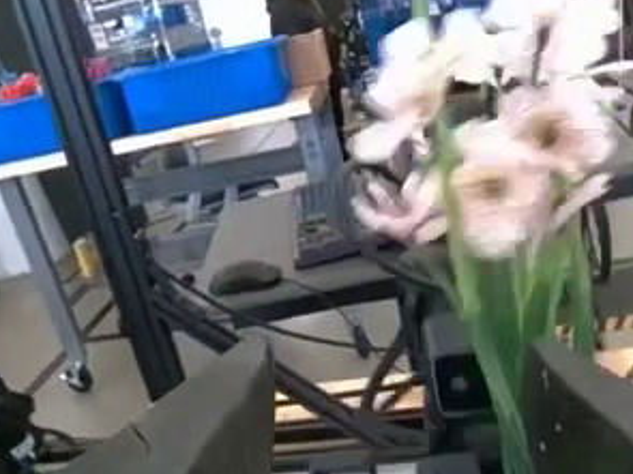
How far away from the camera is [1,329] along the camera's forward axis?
369.0cm

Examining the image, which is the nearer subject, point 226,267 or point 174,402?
point 174,402

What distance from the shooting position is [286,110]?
244.1 cm

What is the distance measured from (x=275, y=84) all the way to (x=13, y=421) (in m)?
1.787

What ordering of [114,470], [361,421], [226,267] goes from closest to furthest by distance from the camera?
[114,470]
[361,421]
[226,267]

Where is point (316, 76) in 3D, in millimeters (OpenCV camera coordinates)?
(1, -624, 2710)

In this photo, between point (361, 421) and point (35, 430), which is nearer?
point (361, 421)

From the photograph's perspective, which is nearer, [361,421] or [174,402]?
[174,402]

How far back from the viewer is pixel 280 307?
3.521 feet

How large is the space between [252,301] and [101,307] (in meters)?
2.622

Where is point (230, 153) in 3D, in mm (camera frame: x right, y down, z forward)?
(-387, -377, 3160)

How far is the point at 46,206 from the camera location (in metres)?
3.053

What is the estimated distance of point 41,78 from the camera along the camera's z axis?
2.108 feet

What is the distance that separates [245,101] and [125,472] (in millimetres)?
2438

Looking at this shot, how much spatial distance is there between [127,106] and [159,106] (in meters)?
0.109

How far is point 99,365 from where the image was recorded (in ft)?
10.139

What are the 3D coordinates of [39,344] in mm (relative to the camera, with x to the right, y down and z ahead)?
(-1350, 526, 3395)

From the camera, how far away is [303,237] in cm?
121.7

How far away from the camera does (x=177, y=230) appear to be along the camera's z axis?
3376 millimetres

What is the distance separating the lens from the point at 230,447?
7.5 cm

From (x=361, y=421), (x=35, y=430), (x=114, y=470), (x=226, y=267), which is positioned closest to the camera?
(x=114, y=470)

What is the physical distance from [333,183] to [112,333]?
221.5cm
